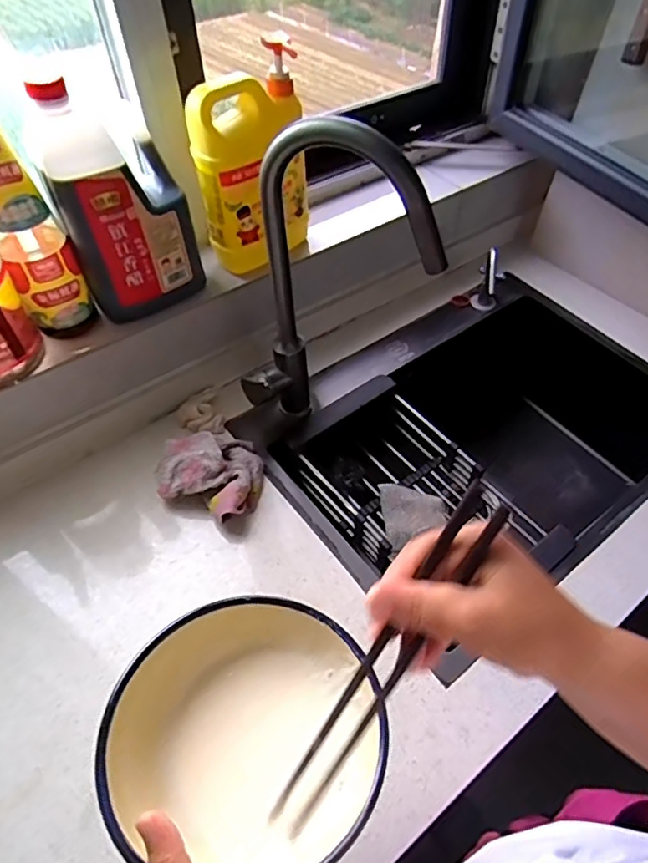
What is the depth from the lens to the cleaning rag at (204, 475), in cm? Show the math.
Edges: (157, 475), (264, 475)
Actual size parallel to the image plane: about 14.1 cm
Size in the image = 264 - 157 = 107 px
Focal length: about 570 px
Depth = focal length * actual size / size in the image = 570 * 14.1 / 107 = 75.1 cm
